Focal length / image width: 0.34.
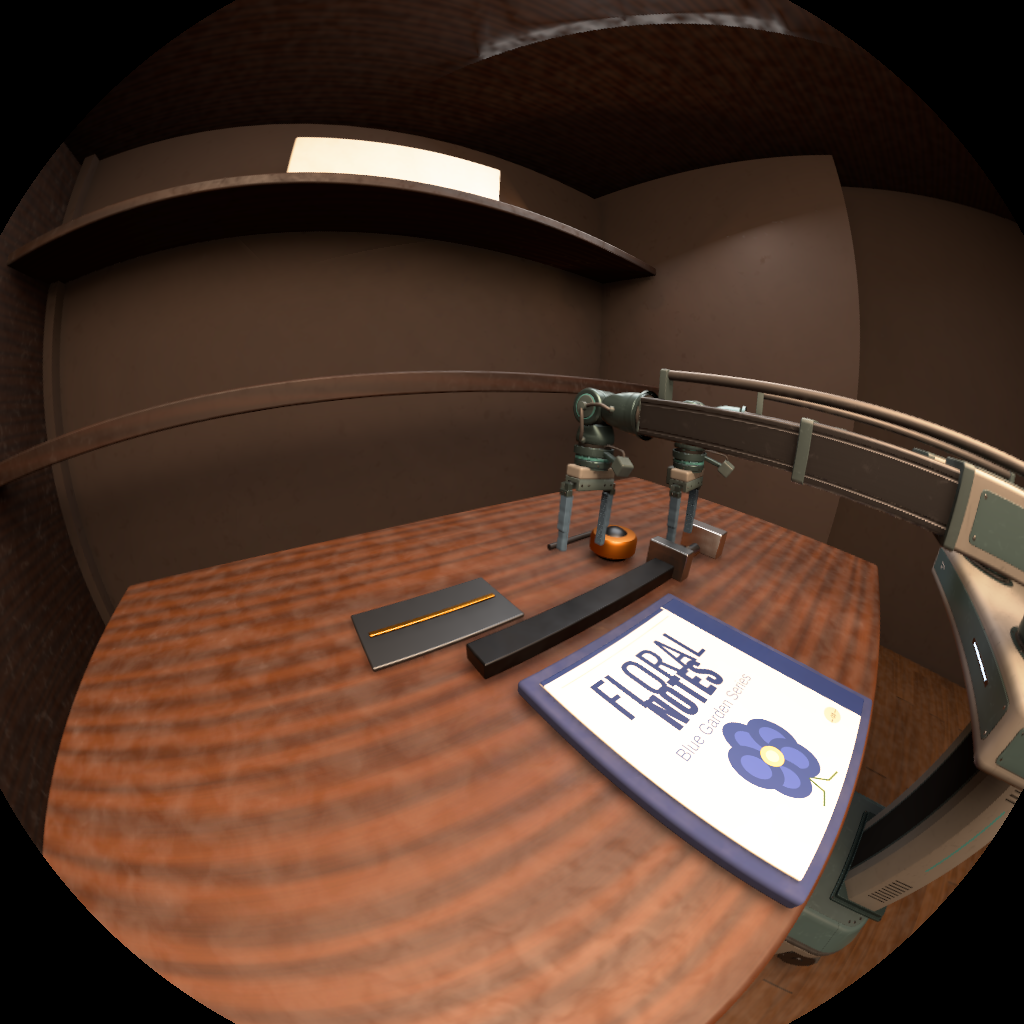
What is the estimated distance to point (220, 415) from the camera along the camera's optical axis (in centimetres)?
65.6

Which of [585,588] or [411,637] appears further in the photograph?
[585,588]

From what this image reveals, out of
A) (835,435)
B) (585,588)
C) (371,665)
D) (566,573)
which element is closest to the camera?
(835,435)

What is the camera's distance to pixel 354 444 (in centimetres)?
140.5

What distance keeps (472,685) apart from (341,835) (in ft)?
0.778

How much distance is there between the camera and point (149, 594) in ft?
1.440

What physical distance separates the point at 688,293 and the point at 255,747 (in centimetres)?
223.3

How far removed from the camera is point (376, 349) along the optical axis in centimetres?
132.1

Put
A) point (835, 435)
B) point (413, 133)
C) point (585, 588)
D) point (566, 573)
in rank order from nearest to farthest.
1. point (835, 435)
2. point (585, 588)
3. point (566, 573)
4. point (413, 133)

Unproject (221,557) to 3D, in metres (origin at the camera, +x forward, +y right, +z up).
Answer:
(1.159, -1.273, -0.199)

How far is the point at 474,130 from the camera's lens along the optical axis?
3.482 ft

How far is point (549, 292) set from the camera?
5.596 ft

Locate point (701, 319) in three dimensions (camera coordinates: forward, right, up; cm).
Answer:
(144.8, 98.5, 100.1)

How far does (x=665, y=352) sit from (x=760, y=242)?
0.851 m

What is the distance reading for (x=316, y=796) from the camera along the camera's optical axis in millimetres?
219

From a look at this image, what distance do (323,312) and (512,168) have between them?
4.416ft

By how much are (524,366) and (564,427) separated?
0.474 meters

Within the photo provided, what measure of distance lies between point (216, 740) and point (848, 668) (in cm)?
87.5

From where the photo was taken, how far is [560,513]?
59.3cm

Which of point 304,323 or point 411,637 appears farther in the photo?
point 304,323

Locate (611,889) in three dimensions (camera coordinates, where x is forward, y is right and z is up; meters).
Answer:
(0.154, 0.080, -0.303)

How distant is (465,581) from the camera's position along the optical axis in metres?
0.614

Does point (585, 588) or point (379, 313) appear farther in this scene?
point (379, 313)
